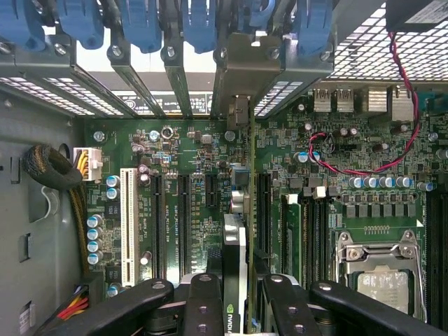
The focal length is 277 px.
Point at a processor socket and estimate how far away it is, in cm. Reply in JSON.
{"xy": [382, 281], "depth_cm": 21.9}
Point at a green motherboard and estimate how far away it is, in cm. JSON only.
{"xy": [188, 150], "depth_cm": 21.5}
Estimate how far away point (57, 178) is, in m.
0.152
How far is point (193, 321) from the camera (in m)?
0.078
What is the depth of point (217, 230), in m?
0.216
